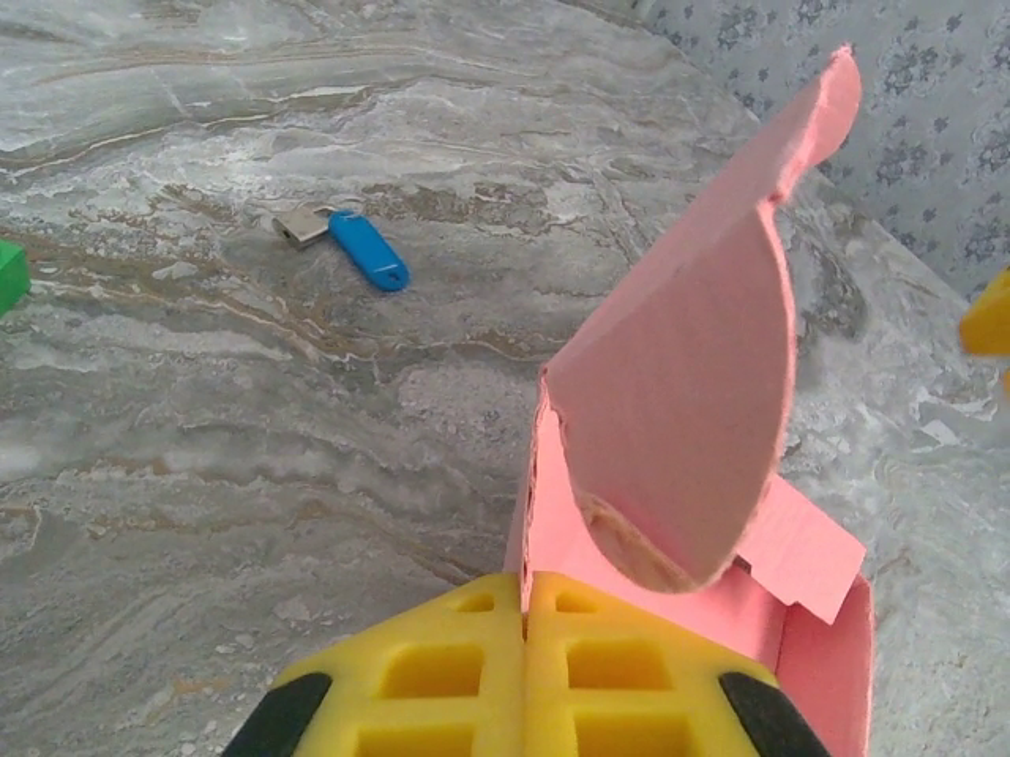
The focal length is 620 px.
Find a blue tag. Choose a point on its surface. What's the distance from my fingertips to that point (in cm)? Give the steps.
Where the fingertips would meet: pixel (521, 612), depth ≈ 9.3 cm
Blue tag: pixel (352, 232), depth ≈ 28.9 cm
Ahead = object depth − fingertip depth = 28.9 − 9.3 = 19.6 cm
Right of the fingertips ≈ -7.6 cm
Down from the fingertips ≈ -10.4 cm
Straight-line distance = √(ahead² + right² + down²) = √(19.6² + (-7.6)² + (-10.4)²) = 23.5 cm
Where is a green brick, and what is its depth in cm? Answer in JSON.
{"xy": [16, 283], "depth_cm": 20.8}
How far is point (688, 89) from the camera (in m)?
0.593
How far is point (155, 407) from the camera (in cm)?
21.2
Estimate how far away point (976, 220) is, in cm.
58.2
